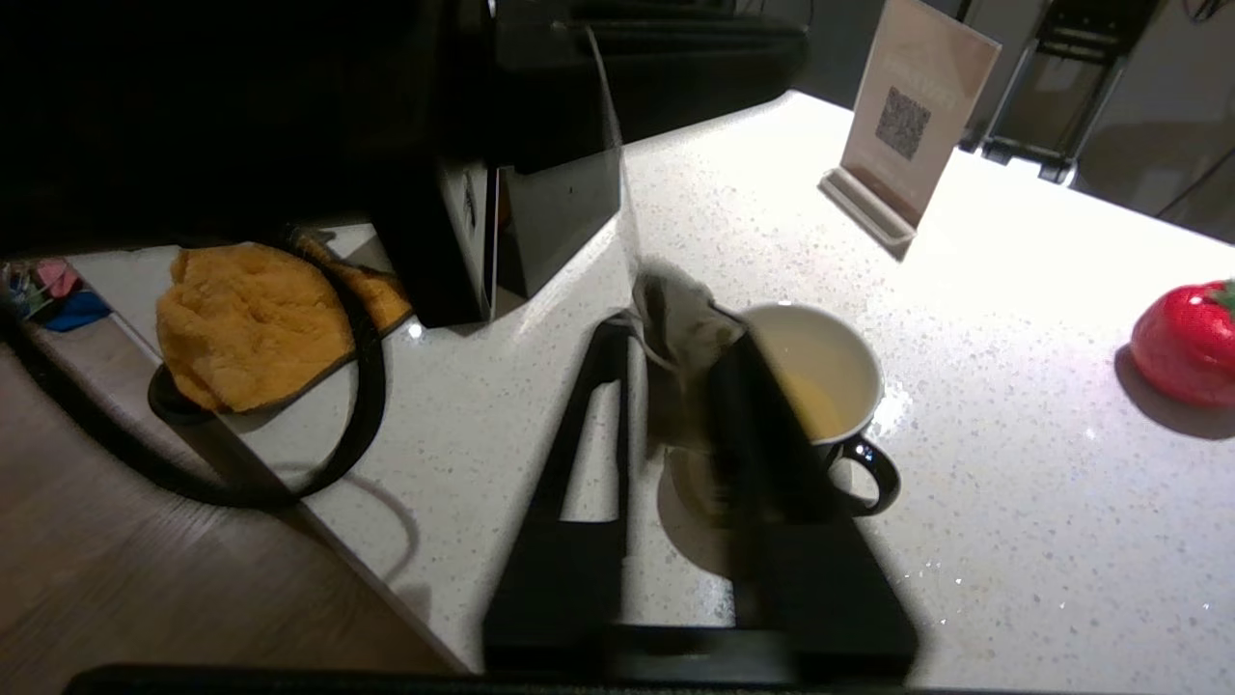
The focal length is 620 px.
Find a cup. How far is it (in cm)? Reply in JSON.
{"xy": [816, 353], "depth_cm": 35.1}
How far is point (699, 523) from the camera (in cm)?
37.0
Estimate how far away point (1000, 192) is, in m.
0.546
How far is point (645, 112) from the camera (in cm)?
15.0
